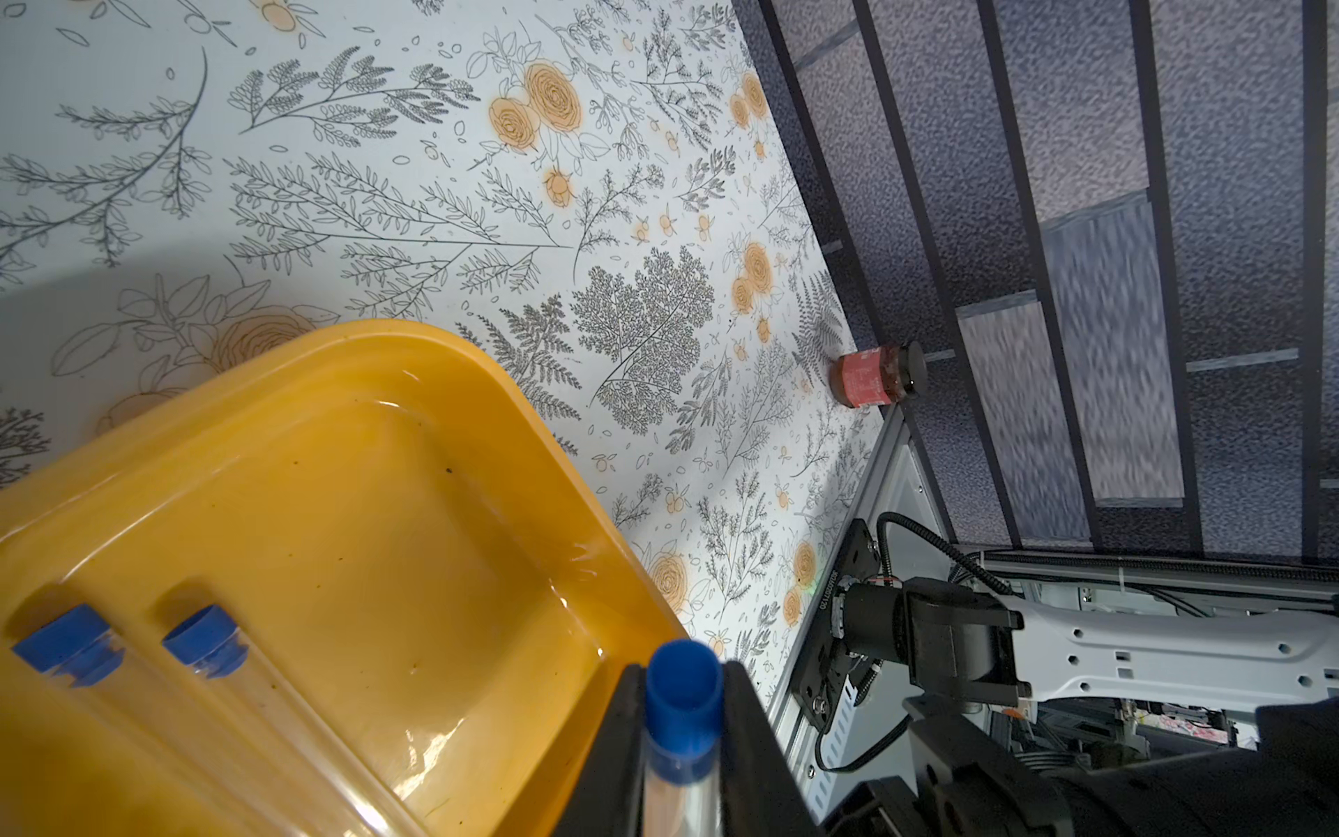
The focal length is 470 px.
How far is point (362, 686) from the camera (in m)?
0.191
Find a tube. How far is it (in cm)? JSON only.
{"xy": [685, 678], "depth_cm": 8.4}
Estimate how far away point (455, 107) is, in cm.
24.9
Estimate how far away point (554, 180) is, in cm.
29.0
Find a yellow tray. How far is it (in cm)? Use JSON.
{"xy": [356, 492], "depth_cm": 19.7}
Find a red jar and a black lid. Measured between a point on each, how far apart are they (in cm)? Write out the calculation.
Red jar: pixel (876, 376), depth ≈ 47.7 cm
Black lid: pixel (913, 356), depth ≈ 47.0 cm
Gap across the image ≈ 3.9 cm
Depth gap = 47.7 − 47.0 = 0.7 cm
Total distance = √(gap across the image² + depth gap²) = √(3.9² + 0.7²) = 4.0 cm
